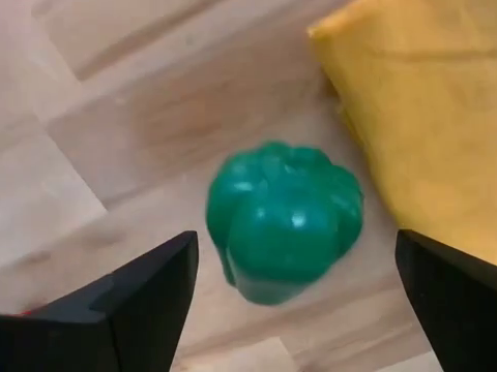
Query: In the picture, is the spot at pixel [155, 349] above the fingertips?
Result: no
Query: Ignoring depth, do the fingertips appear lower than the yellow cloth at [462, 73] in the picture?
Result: yes
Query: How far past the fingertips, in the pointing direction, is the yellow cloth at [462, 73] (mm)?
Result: 11
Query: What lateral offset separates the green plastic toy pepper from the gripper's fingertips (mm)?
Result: 6 to the left
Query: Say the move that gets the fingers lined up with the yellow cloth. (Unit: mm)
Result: 47 to the right, 52 up
